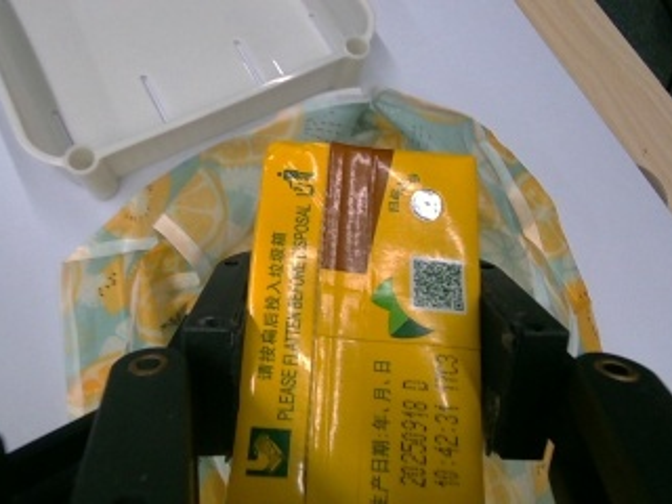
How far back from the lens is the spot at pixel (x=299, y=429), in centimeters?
6.8 centimeters

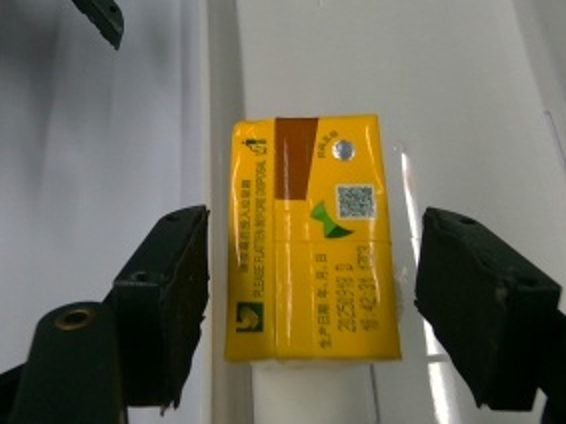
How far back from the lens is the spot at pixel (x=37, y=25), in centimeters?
26.1 centimeters

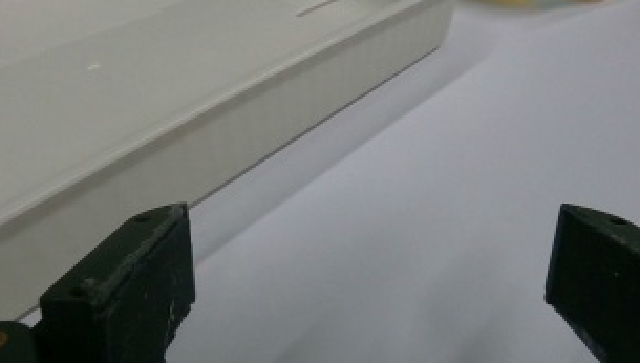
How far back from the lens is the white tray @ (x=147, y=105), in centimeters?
19.9 centimeters

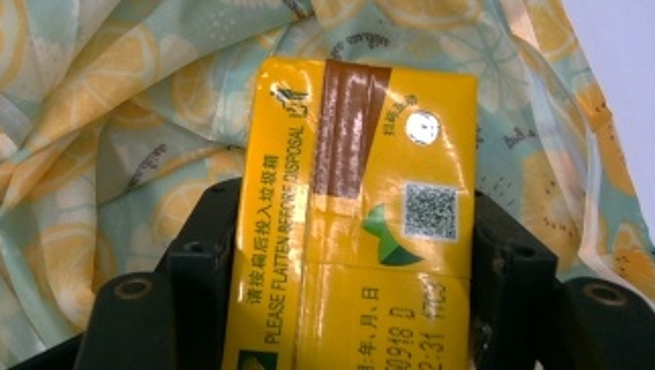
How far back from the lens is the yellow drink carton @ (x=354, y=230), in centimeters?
7.4 centimeters

